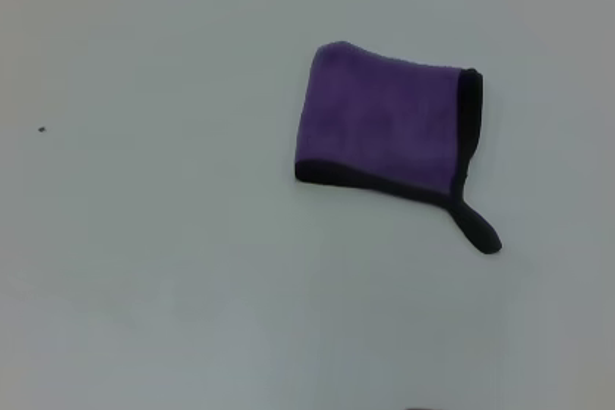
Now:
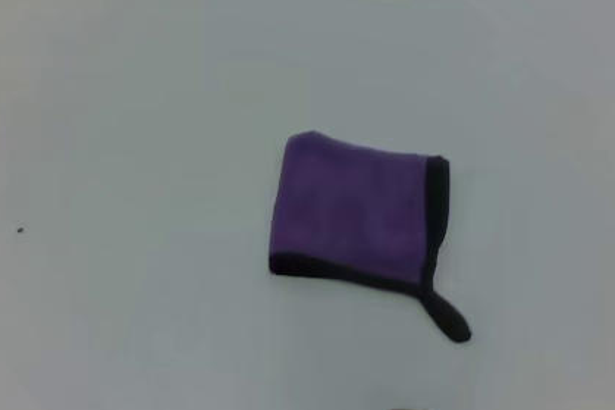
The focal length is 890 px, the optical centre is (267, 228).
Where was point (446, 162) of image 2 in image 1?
[480, 76]
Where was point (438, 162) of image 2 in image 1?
[471, 75]
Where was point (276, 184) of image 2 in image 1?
[304, 94]
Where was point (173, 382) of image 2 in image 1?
[196, 283]
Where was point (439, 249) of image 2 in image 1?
[470, 161]
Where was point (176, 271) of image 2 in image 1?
[200, 176]
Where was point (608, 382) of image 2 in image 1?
out of view
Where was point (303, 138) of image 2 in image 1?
[332, 48]
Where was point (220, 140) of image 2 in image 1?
[247, 49]
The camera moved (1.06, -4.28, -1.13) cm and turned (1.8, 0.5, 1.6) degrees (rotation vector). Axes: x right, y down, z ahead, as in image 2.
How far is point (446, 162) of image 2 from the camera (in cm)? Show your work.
Same point in image 1: (480, 76)
Lens distortion: small
With the camera's turn undone = (480, 76) rotated by (-1.8, -0.5, -1.6) degrees = (467, 99)
Disparity in y = 99 - 162 = -63 px
Pixels from centre = 99 - 228 = -129 px
Depth = (focal length * move down - pixels from centre * move ahead) / disparity = (890 * (-4.28) - (-129) * (-1.13)) / (-63) = (-3809.2 - 145.77) / (-63) = -3954.97 / (-63) = 62.8 cm
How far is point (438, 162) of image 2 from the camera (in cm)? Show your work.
Same point in image 1: (471, 75)
Lens distortion: small
With the camera's turn undone = (471, 75) rotated by (-1.8, -0.5, -1.6) degrees = (458, 98)
Disparity in y = 98 - 162 = -64 px
Pixels from centre = 98 - 228 = -130 px
Depth = (focal length * move down - pixels from centre * move ahead) / disparity = (890 * (-4.28) - (-130) * (-1.13)) / (-64) = (-3809.2 - 146.9) / (-64) = -3956.1 / (-64) = 61.8 cm
